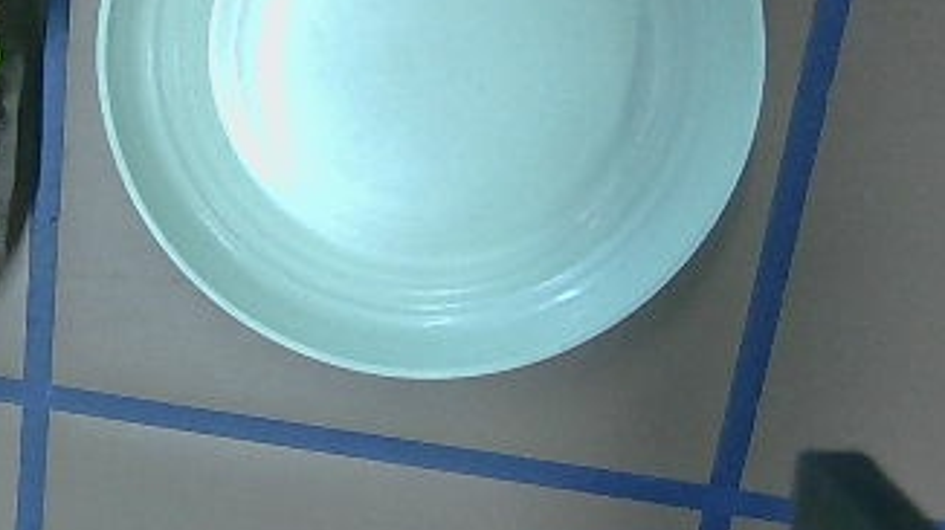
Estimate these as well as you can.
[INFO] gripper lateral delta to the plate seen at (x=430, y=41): right 3 centimetres
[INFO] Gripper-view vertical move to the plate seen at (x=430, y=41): up
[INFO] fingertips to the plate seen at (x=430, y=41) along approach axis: 27 centimetres
